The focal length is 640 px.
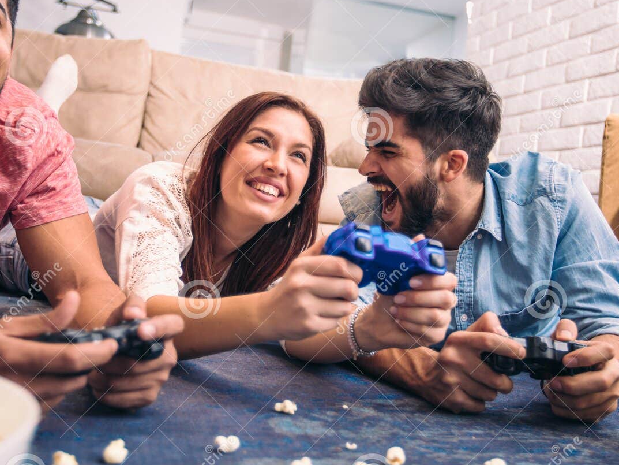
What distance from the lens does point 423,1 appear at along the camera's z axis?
6177 millimetres

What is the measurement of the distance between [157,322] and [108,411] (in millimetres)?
160

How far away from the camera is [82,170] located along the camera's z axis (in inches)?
86.7

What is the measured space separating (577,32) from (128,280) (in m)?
2.31

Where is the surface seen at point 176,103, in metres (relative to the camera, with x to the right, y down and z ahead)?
(-0.54, -0.52, 2.58)

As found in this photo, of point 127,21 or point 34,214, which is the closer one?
point 34,214

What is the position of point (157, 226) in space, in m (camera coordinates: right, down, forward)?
(-0.26, -0.01, 1.10)

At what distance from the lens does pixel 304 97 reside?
107 inches

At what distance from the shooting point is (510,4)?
3.03 meters

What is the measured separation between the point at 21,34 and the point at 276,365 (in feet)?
6.85

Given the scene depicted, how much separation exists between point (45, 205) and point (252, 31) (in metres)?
7.24

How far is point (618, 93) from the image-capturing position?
2.47 m

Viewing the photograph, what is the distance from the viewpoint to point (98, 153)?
7.41 feet

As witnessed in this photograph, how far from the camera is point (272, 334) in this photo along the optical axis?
863 mm

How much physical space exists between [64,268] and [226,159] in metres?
0.37

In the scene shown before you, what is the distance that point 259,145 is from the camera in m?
1.25

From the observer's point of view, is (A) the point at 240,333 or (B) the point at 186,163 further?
(B) the point at 186,163

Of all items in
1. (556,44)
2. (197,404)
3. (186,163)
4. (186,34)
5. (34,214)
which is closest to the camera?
(197,404)

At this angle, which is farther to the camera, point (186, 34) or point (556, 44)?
point (186, 34)

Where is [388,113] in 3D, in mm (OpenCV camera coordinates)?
(164, -248, 1342)

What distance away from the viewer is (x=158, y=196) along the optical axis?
3.78 ft

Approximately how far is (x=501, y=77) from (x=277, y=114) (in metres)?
2.07

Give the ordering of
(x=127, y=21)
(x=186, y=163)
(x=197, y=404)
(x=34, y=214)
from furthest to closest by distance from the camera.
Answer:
(x=127, y=21), (x=186, y=163), (x=34, y=214), (x=197, y=404)
